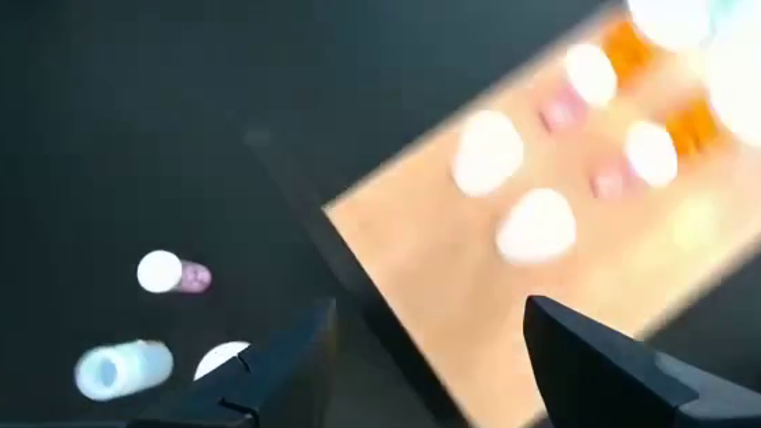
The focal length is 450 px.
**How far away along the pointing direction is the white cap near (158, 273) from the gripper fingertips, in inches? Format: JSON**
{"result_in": 6.4}

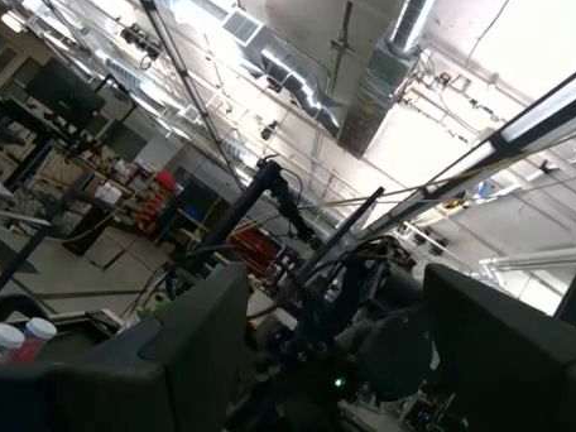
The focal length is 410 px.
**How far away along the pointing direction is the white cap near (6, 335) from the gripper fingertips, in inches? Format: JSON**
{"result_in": 7.6}

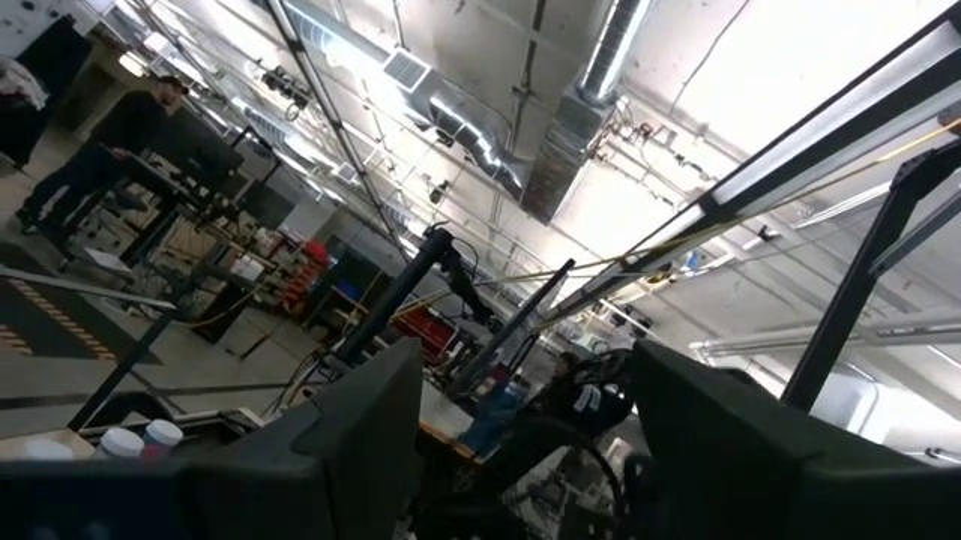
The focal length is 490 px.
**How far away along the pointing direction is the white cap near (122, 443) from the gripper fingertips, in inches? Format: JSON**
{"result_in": 7.2}

